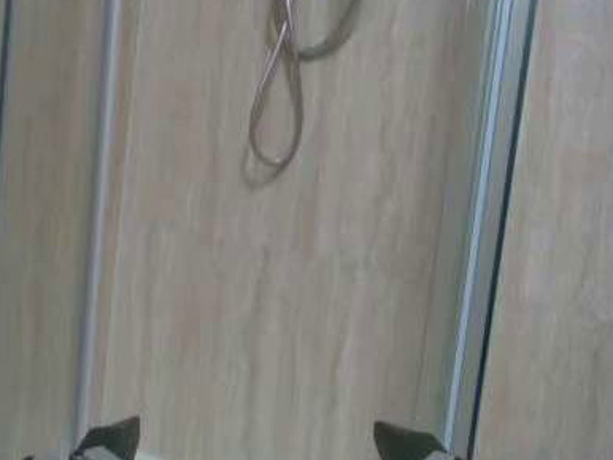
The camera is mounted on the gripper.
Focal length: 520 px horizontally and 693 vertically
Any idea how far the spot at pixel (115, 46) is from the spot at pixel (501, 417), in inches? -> 41.7 inches
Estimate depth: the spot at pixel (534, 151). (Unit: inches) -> The depth is 44.5 inches.
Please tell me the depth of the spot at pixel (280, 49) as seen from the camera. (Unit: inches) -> Around 48.0 inches.
